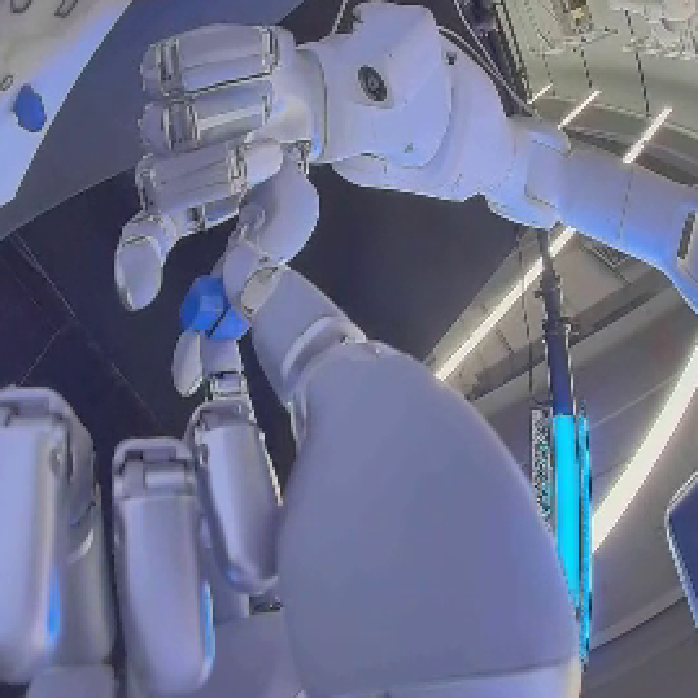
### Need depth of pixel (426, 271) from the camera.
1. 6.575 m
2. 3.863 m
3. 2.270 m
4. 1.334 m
4

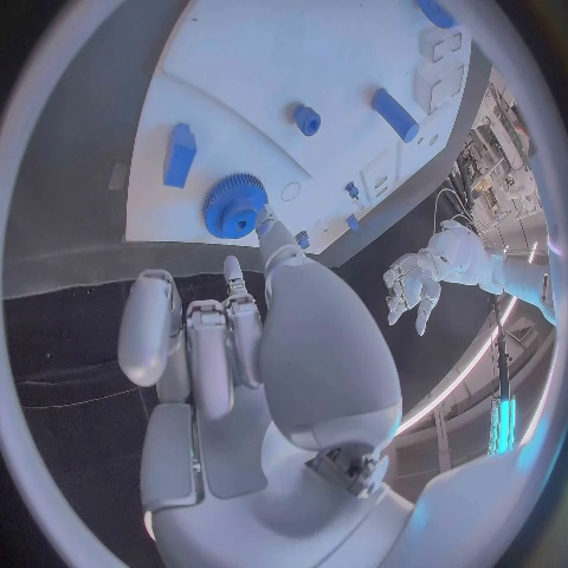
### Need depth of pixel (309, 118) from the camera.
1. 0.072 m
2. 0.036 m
1

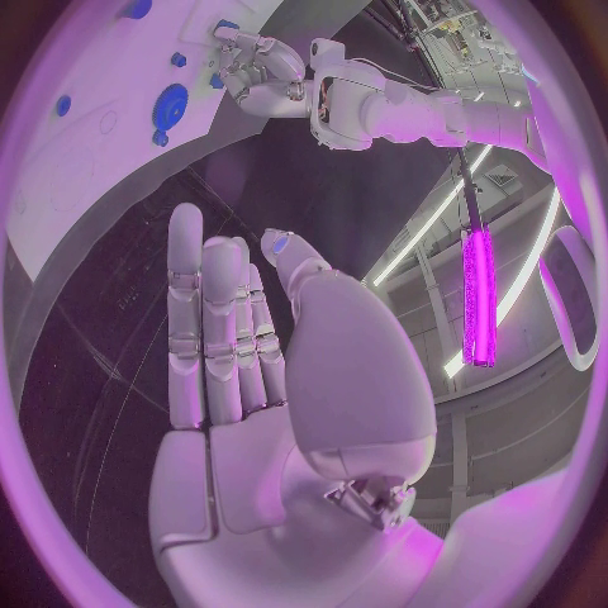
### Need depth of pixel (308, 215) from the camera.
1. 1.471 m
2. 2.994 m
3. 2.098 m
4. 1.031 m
4

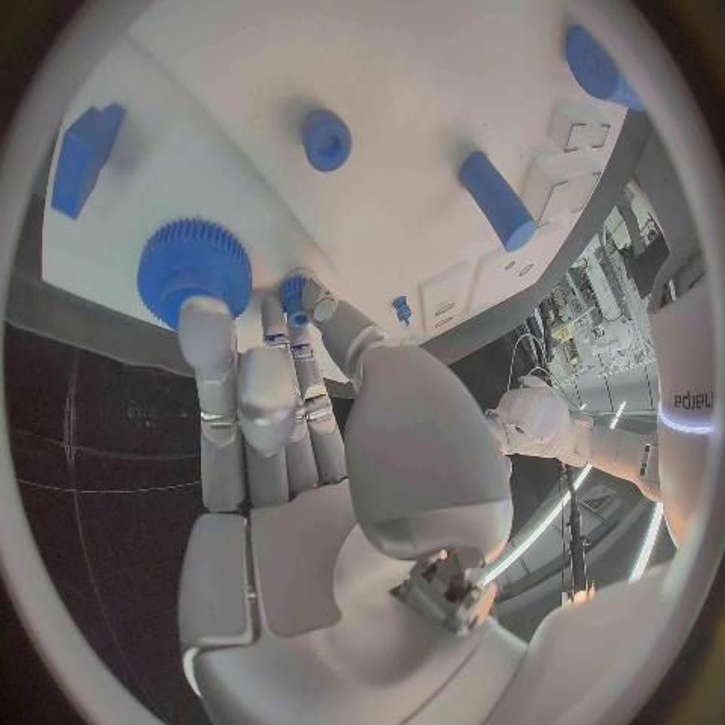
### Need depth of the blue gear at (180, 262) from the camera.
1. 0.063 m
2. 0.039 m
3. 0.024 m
1

